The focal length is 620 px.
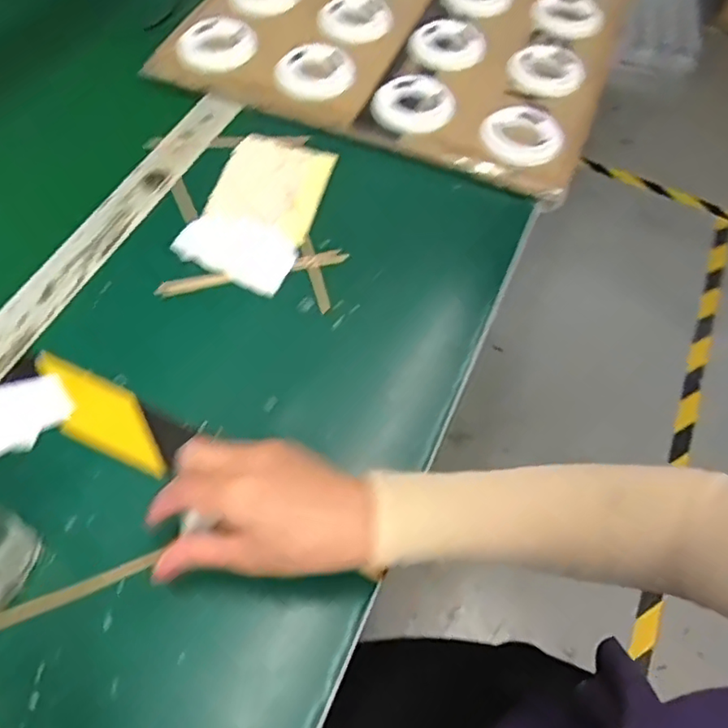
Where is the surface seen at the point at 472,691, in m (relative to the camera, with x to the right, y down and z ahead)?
(0.092, 0.278, 0.526)

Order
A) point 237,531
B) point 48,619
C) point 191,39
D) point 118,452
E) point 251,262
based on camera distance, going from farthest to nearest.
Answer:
point 191,39 > point 251,262 > point 118,452 > point 48,619 > point 237,531

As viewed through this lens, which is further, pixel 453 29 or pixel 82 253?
pixel 453 29

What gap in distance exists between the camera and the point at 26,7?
2.850ft

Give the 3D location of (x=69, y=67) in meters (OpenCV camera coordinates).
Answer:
(-0.434, -0.437, 0.912)

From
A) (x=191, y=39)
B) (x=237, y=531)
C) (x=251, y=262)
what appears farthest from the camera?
(x=191, y=39)

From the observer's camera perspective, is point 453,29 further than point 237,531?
Yes

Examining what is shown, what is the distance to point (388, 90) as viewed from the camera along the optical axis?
611 millimetres

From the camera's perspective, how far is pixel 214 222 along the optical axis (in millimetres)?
529

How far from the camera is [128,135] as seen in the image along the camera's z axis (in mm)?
959

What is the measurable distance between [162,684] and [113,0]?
891mm

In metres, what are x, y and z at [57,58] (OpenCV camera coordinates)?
(-0.448, -0.446, 0.904)

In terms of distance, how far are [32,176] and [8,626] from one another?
80.6 cm

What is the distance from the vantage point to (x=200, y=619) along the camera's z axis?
0.38 meters

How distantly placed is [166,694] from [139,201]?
389 millimetres

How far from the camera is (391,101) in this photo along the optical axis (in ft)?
2.00

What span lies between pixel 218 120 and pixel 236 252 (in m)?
0.18

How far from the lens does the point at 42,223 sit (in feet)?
3.21

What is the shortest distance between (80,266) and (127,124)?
552 mm

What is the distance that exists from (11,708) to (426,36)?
68.2cm

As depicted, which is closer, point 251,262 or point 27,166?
point 251,262

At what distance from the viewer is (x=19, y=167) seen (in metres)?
0.95

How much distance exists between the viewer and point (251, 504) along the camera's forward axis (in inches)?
13.01
